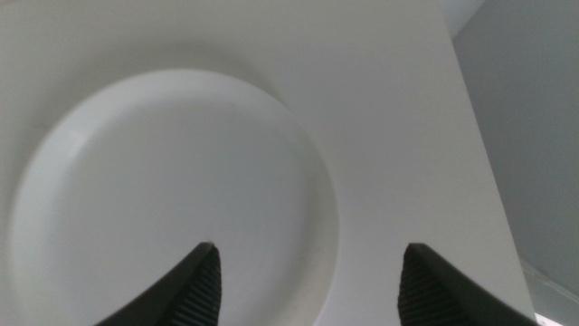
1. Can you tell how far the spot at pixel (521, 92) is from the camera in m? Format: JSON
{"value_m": 0.426}
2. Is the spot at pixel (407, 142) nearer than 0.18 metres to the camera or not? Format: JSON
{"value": false}
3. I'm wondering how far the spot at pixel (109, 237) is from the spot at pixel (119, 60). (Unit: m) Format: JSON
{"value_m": 0.110}
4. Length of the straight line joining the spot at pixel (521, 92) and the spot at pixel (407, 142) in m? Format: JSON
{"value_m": 0.258}
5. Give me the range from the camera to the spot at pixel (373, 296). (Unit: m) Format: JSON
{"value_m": 0.234}
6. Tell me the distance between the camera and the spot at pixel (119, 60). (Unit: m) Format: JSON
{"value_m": 0.258}
